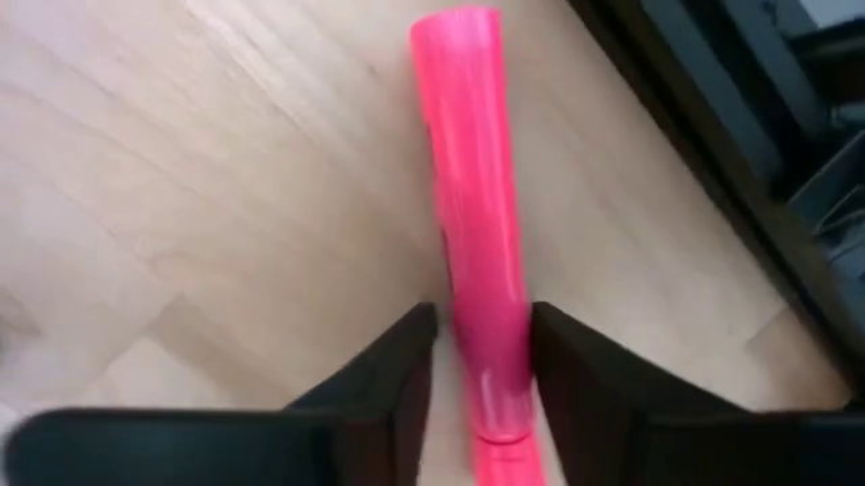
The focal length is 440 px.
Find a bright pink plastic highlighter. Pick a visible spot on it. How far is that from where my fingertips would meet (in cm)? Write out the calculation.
Where the fingertips would meet: at (477, 318), depth ≈ 10.9 cm
Bright pink plastic highlighter: at (457, 56), depth ≈ 7.6 cm
Ahead = object depth - fingertip depth = 7.6 - 10.9 = -3.3 cm
Right of the fingertips ≈ -0.7 cm
Down from the fingertips ≈ -5.2 cm
Total distance = sqrt(ahead^2 + right^2 + down^2) = sqrt((-3.3)^2 + (-0.7)^2 + (-5.2)^2) = 6.2 cm
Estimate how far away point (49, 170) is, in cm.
8.2
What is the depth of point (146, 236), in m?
0.087
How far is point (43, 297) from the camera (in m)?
0.087
